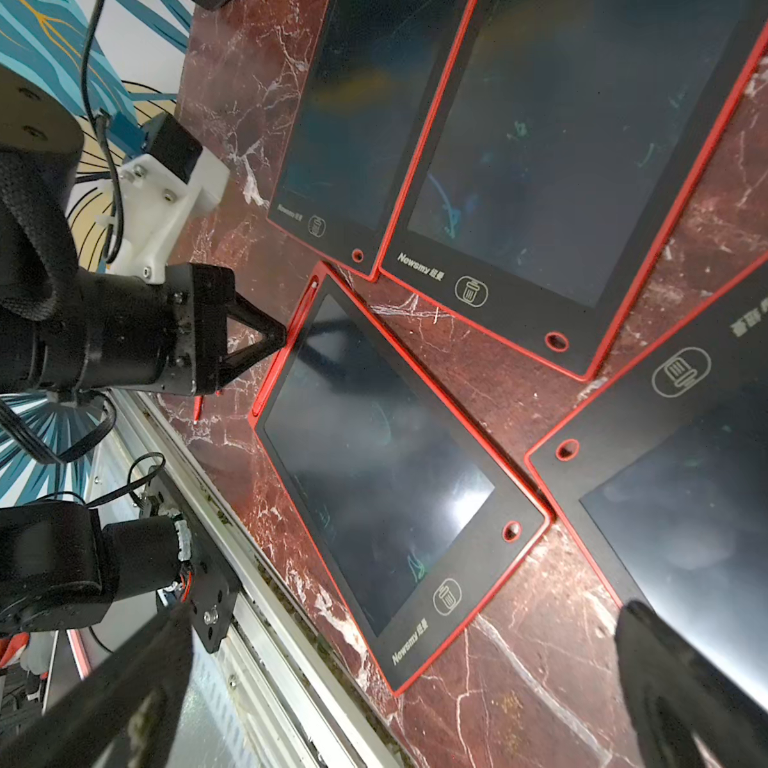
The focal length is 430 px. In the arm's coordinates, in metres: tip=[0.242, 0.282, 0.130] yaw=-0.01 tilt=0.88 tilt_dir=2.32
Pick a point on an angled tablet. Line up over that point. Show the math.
Angled tablet: pixel (422, 518)
Going straight down, the gripper lands at: (579, 535)
Gap right in the picture ~ -0.086 m
Gap up in the picture ~ -0.004 m
Picture right, in the arm's axes = (cos(yaw), sin(yaw)) = (cos(-0.01), sin(-0.01)) = (1.000, -0.010)
Picture up, in the arm's axes = (-sin(yaw), cos(yaw)) = (0.010, 1.000)
Move = gap right * picture right + gap up * picture up = -0.086 * (1.000, -0.010) + (-0.004) * (0.010, 1.000) = (-0.086, -0.003) m
Goal = tip + move = (0.242, 0.282) + (-0.086, -0.003) = (0.156, 0.279) m
Length of the move = sqrt((-0.086)**2 + (-0.003)**2) = 0.086 m
Lined up to begin with (within 0.02 m)? 0.086 >= 0.02, so no
